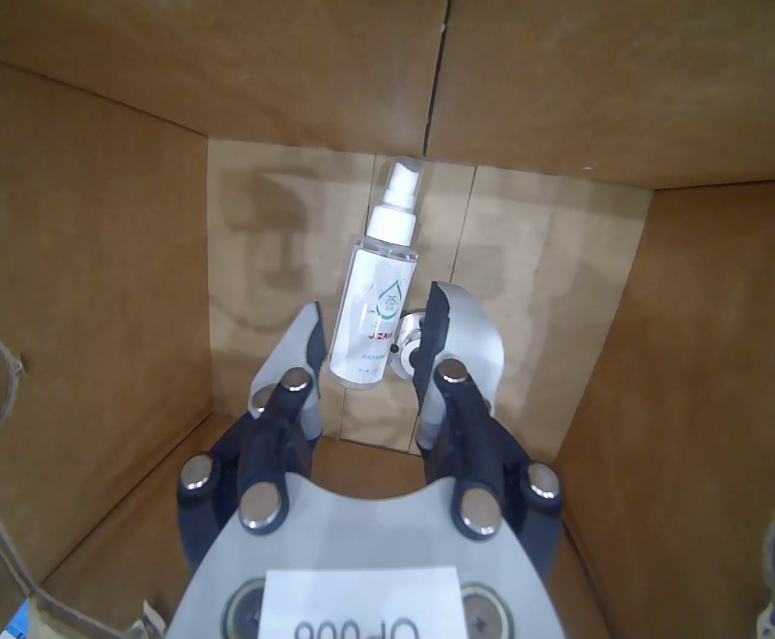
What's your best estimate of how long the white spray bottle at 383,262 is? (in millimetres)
Roughly 141 millimetres.
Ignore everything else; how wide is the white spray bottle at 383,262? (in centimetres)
About 3.5 centimetres, judging by the image.
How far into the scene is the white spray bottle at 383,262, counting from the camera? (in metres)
The white spray bottle at 383,262 sits about 0.159 metres away.
